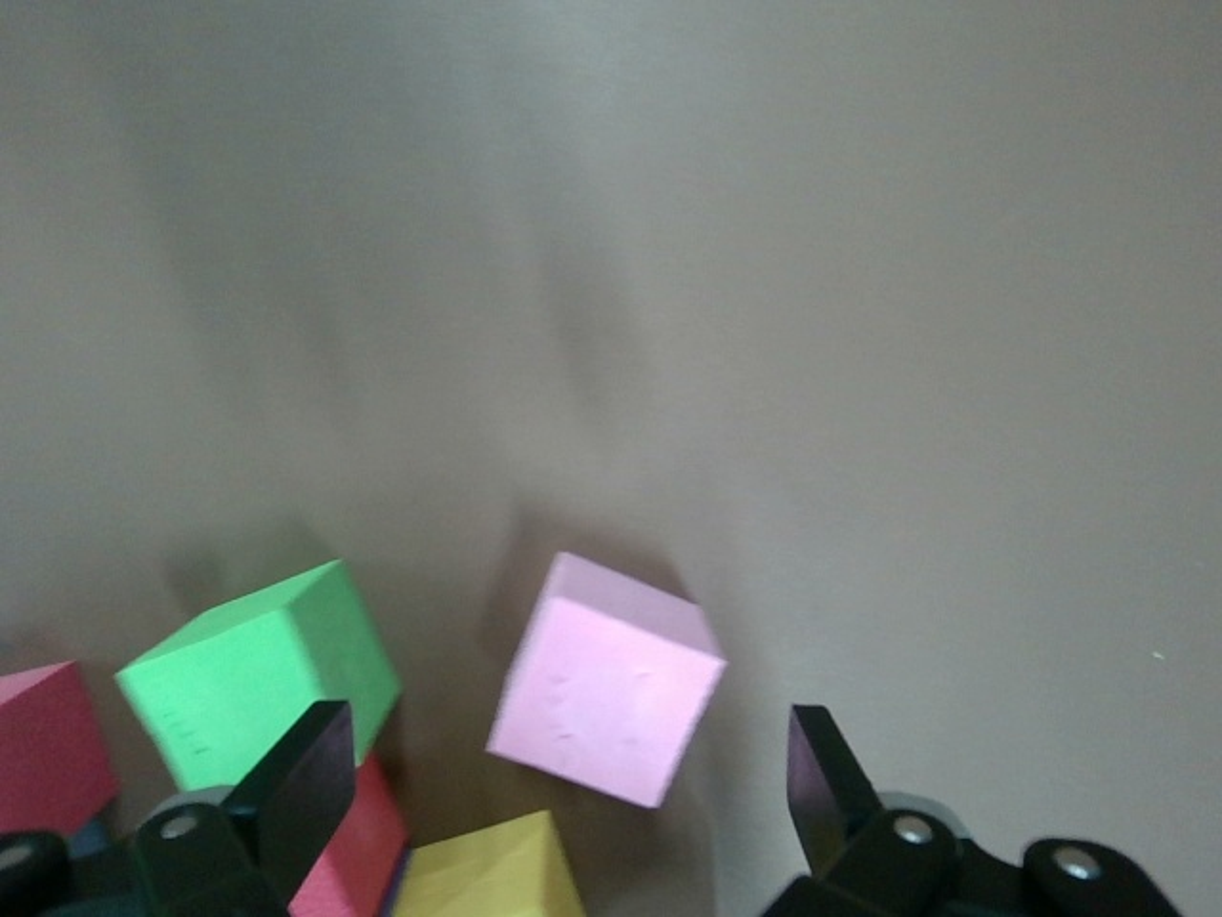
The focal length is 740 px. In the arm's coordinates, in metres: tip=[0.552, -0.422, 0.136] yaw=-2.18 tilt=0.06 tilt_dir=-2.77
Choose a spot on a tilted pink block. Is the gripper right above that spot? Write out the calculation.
Tilted pink block: at (608, 677)
Going straight down, the gripper lands at: (572, 624)
Offset right in the picture: about 0.011 m
Offset up in the picture: about -0.019 m
Picture right, in the arm's axes = (cos(yaw), sin(yaw)) = (cos(-2.18), sin(-2.18)) = (-0.572, -0.820)
Picture up, in the arm's axes = (-sin(yaw), cos(yaw)) = (0.820, -0.572)
Move = offset right * picture right + offset up * picture up = 0.011 * (-0.572, -0.820) + (-0.019) * (0.820, -0.572) = (-0.022, 0.002) m
New position = tip + move = (0.552, -0.422) + (-0.022, 0.002) = (0.530, -0.420) m
Length of the move = sqrt((-0.022)^2 + 0.002^2) = 0.022 m
Lined up (within 0.02 m)? 0.022 >= 0.02, so no
